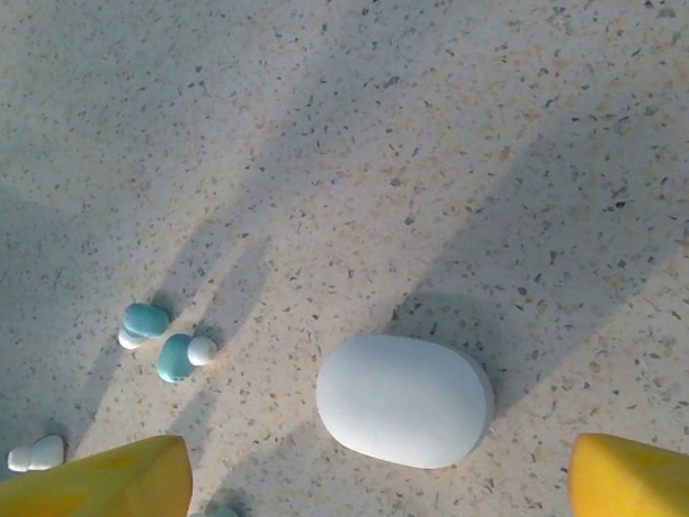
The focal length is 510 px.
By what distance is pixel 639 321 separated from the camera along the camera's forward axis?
159 millimetres

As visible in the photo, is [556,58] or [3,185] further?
[3,185]

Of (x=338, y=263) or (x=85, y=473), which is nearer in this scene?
(x=85, y=473)

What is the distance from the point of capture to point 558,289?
6.76 inches

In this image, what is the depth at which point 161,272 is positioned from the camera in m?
0.252

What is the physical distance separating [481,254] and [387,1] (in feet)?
0.395

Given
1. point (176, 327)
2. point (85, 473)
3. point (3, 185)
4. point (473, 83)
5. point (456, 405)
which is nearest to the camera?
point (85, 473)

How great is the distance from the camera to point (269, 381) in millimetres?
215

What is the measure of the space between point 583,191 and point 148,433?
0.696 feet

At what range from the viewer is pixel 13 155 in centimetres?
32.2

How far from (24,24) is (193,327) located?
25.2 cm

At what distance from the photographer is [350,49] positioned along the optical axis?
0.227m

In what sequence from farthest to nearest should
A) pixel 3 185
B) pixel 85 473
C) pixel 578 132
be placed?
1. pixel 3 185
2. pixel 578 132
3. pixel 85 473

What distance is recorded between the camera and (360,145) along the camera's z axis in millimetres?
216

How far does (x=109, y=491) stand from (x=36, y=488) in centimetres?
1.1

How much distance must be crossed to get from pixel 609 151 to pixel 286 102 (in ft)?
0.456

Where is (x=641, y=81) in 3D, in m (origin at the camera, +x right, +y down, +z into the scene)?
(0.102, -0.061, 0.172)

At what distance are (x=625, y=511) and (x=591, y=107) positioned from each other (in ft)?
0.484

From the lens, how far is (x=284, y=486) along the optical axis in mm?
203

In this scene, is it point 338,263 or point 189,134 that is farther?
point 189,134

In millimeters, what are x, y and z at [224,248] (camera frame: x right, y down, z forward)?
(-55, -5, 238)

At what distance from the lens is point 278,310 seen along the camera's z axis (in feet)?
0.720

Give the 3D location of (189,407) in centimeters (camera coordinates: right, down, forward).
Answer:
(-6.9, 6.7, 23.1)
